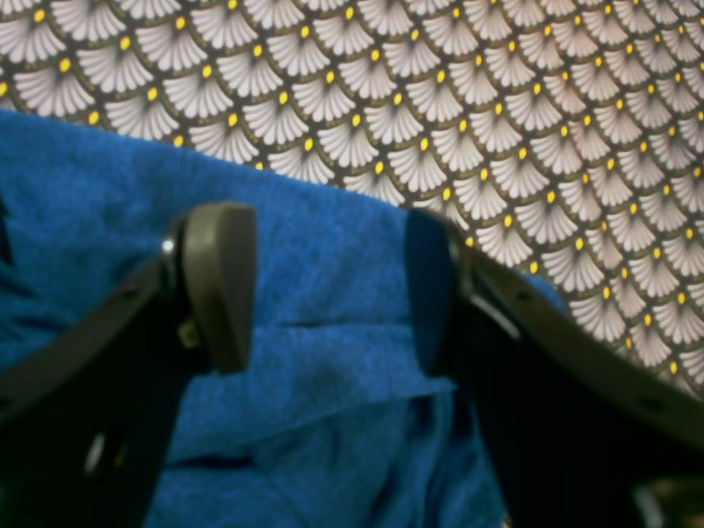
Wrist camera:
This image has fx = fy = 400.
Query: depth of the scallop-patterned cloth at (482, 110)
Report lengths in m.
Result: 0.222m
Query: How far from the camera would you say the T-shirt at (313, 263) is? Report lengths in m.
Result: 0.176m
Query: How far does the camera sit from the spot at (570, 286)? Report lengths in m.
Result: 0.220m
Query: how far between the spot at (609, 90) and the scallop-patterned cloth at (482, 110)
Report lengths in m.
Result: 0.088m
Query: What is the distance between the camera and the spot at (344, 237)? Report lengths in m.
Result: 0.180m
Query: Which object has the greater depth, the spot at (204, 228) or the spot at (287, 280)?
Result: the spot at (287, 280)
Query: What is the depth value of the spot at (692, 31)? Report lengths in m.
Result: 0.275m
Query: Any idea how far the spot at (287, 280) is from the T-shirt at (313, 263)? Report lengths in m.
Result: 0.013m
